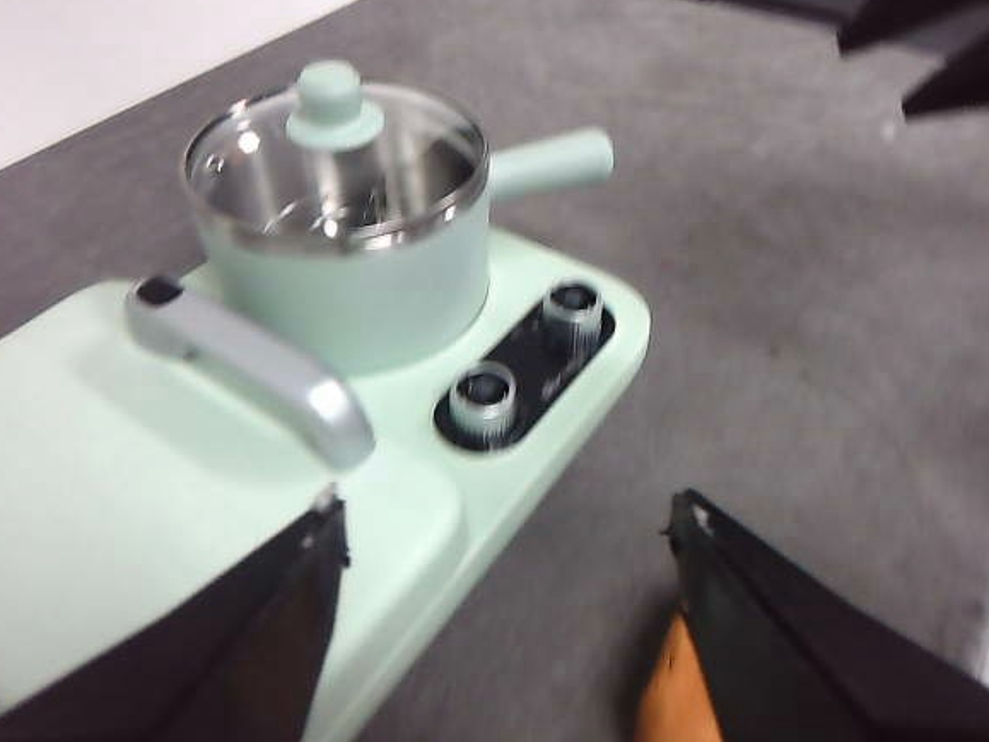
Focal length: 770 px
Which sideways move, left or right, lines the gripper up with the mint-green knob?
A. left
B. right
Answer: A
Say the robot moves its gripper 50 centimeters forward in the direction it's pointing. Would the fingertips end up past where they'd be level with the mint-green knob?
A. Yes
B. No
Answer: A
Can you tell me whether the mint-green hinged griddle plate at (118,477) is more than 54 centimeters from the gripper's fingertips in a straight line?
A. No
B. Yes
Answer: A
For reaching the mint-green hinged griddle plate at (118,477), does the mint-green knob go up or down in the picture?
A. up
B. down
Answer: B
